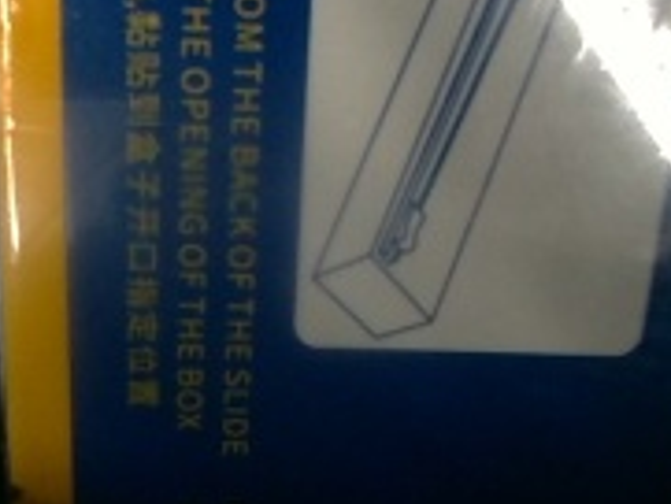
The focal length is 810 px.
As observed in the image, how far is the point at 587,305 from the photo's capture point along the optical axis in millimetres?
66

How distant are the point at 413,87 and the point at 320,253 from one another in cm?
1.4

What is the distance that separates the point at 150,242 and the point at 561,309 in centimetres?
3.3

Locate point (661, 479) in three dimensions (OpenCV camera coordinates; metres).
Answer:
(0.027, 0.019, 0.070)

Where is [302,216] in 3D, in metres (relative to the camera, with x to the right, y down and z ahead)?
(-0.003, -0.003, 0.062)

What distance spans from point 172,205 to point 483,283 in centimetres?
2.5

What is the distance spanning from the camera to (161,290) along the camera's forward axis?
6.3 cm

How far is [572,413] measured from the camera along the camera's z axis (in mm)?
68

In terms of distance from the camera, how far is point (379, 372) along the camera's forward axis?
0.066 metres

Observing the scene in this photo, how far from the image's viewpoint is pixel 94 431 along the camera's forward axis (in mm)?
65

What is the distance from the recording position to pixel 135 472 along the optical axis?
6.6 cm

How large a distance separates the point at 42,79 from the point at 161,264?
1.7cm

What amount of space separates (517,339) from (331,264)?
1.6cm

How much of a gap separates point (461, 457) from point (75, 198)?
0.038 m

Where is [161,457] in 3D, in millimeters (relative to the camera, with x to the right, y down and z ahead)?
(-15, 17, 66)

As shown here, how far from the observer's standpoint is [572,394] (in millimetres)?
68

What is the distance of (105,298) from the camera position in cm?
6.3

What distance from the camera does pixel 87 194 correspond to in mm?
61
